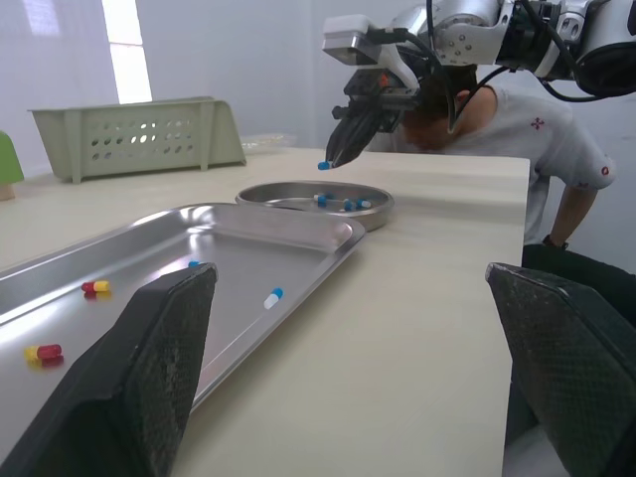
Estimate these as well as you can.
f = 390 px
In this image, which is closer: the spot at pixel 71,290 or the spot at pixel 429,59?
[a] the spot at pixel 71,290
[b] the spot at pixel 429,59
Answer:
a
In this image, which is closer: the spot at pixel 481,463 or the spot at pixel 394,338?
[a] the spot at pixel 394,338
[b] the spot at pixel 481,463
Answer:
b
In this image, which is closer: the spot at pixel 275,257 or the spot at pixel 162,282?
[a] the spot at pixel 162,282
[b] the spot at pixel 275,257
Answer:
a
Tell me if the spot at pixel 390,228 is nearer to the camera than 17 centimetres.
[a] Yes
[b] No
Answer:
b
